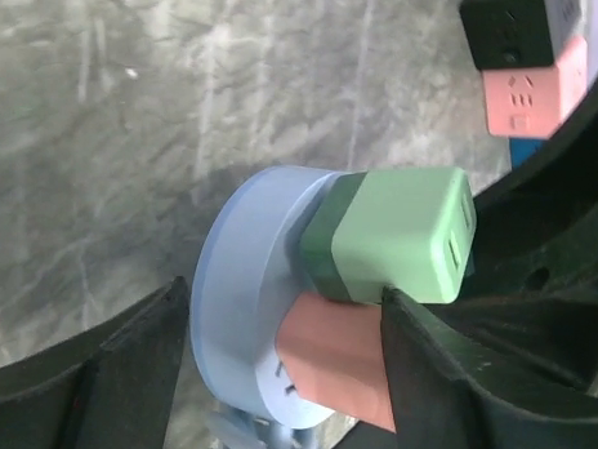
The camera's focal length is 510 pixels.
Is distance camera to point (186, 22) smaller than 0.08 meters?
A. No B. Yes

A

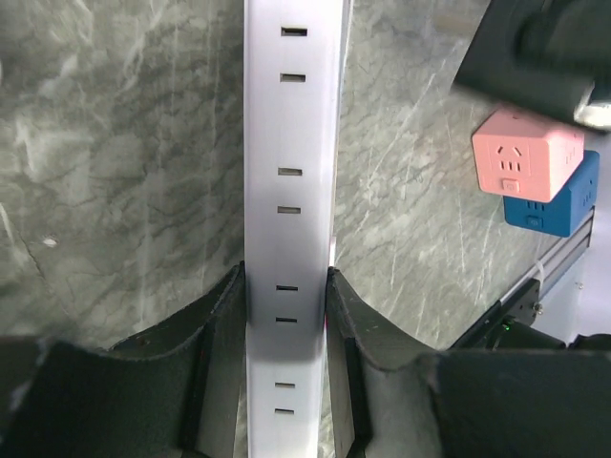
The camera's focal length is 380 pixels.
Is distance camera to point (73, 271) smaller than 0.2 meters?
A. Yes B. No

A

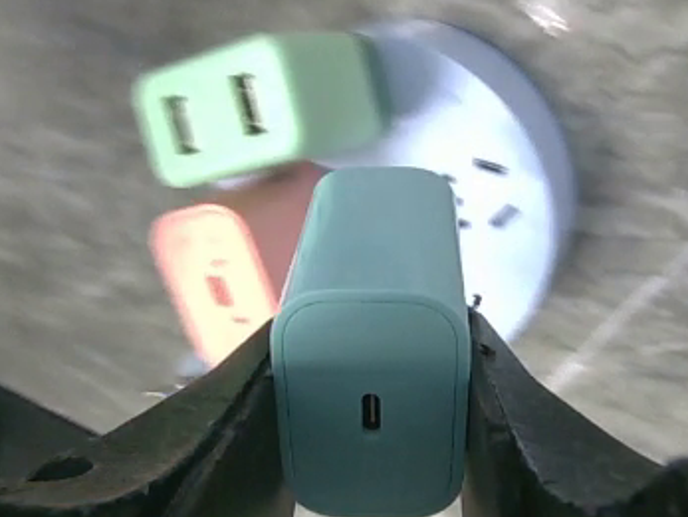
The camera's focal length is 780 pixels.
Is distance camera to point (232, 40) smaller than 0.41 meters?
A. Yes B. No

A

